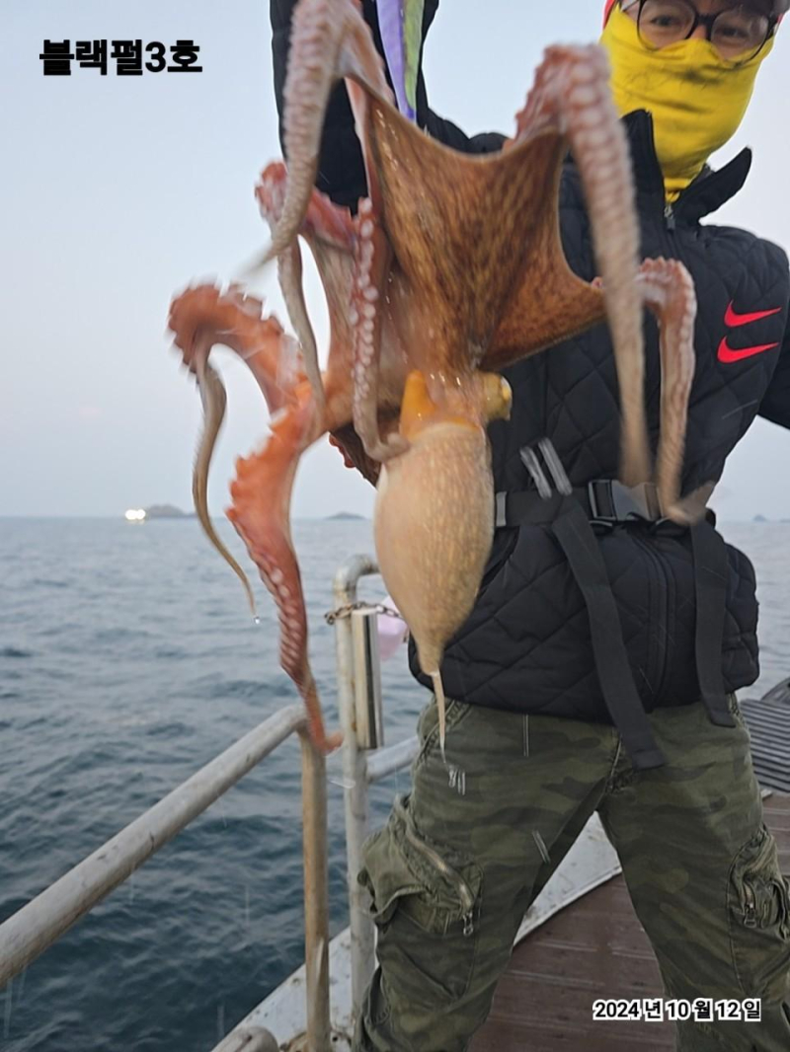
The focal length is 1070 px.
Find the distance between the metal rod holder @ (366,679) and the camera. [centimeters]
Roughly 158.5 centimeters.

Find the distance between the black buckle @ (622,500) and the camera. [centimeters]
Roughly 114.8 centimeters.

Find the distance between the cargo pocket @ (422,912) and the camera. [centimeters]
Roughly 120.4 centimeters.

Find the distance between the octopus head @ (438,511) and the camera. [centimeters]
Roughly 69.6 centimeters.

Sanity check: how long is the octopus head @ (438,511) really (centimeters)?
Looks like 19.6 centimeters.

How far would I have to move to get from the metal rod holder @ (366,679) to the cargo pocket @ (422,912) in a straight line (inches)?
That's roughly 17.4 inches.

